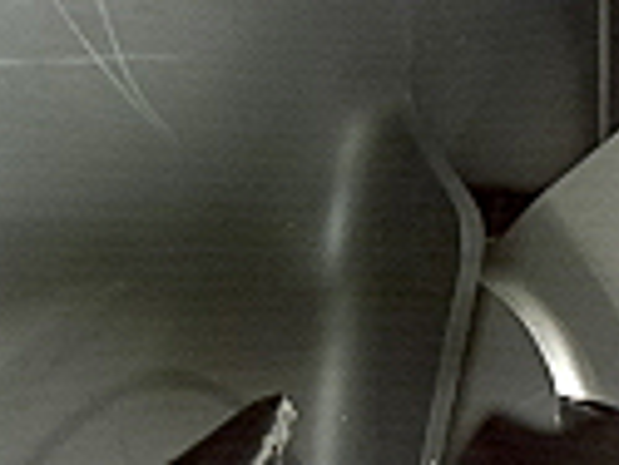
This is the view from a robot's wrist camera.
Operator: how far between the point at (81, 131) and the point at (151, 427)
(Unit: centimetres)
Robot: 10.2 cm.
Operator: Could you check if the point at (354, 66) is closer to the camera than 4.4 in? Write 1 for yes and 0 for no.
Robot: 0
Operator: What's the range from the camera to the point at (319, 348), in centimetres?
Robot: 18.1 cm.
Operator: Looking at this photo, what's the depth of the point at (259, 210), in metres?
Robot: 0.167 m.
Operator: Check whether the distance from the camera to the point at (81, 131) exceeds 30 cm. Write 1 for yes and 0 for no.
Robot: 0
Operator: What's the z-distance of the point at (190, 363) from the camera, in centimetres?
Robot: 16.3 cm.
